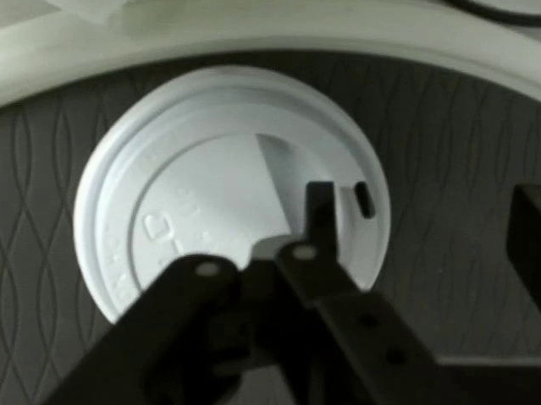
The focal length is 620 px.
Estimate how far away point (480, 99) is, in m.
0.194
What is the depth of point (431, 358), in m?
0.088
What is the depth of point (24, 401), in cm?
18.0
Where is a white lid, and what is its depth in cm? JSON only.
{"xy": [203, 188], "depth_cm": 16.2}
